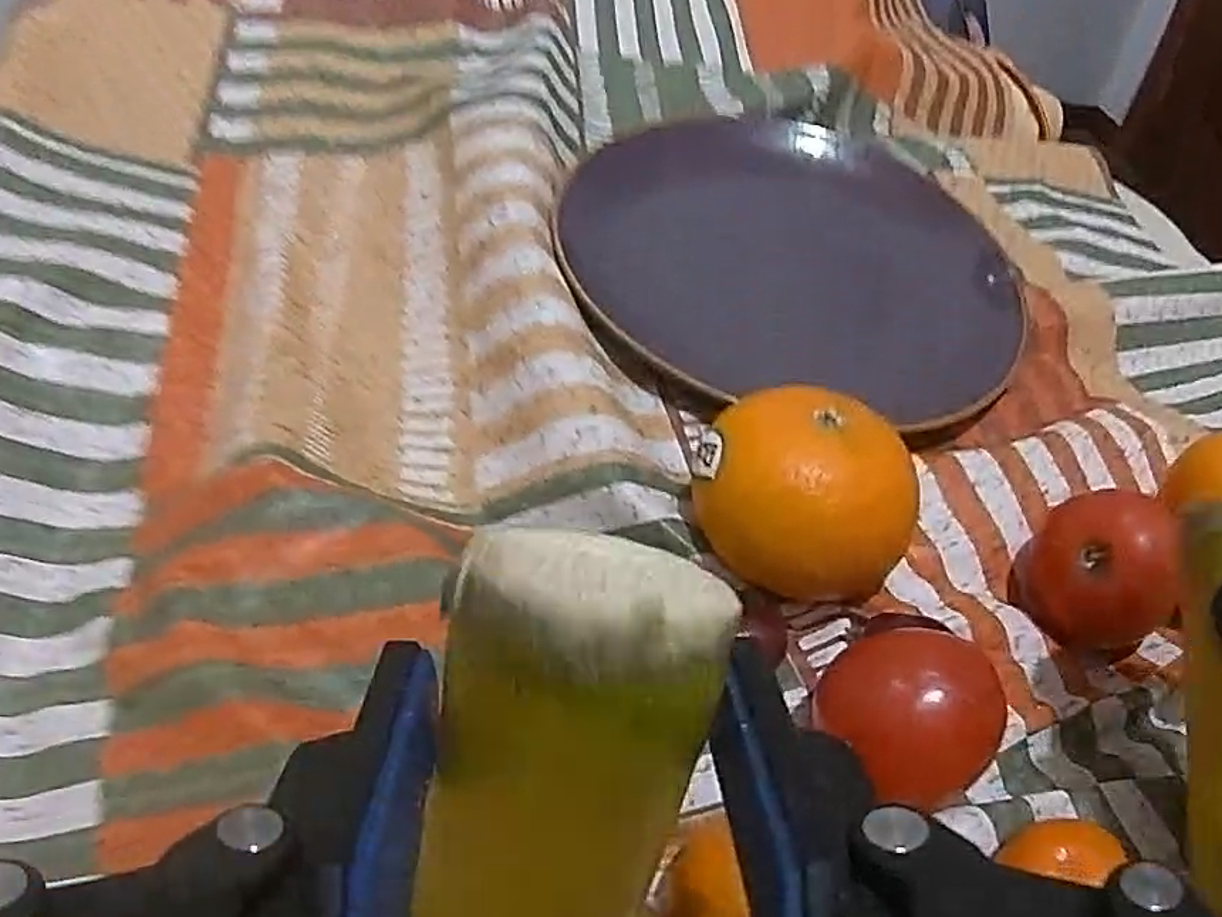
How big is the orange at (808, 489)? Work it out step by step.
True size ≈ 5.6 cm
Opposite edges: (778, 595), (836, 394)
Apparent size = √((836 - 778)² + (595 - 394)²) = 209 px
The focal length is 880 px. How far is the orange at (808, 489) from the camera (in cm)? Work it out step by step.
Depth = focal length × true size / apparent size = 880 × 5.6 / 209 = 23.6 cm
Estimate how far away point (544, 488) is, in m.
0.253
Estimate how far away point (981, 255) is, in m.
0.346
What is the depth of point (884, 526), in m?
0.220
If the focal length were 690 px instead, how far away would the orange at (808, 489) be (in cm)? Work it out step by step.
Depth = focal length × true size / apparent size = 690 × 5.6 / 209 = 18.5 cm
